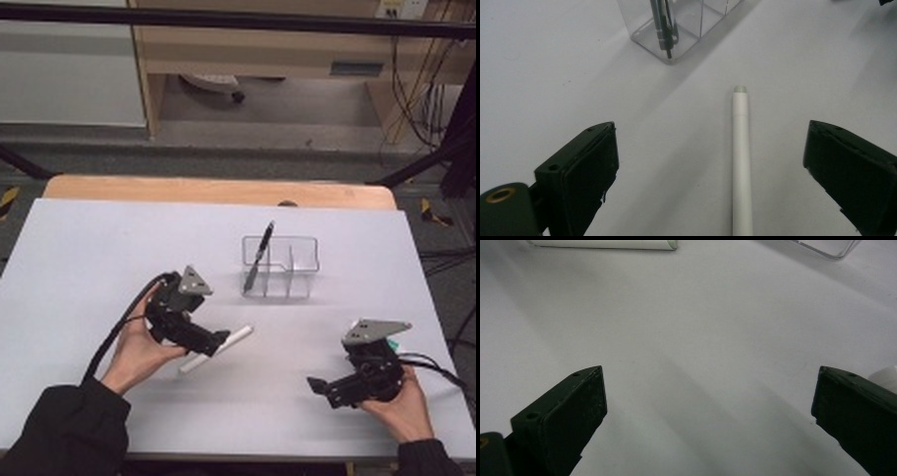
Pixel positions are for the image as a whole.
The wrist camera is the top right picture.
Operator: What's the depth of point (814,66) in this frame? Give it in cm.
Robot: About 19.9 cm
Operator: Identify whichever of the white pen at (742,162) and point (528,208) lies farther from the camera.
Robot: The white pen at (742,162)
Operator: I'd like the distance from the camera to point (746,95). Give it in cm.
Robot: About 17.4 cm
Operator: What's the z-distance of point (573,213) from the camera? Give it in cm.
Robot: About 6.3 cm
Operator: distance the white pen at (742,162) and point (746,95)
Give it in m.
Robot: About 0.057 m
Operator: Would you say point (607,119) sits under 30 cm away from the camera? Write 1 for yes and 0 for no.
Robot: 1
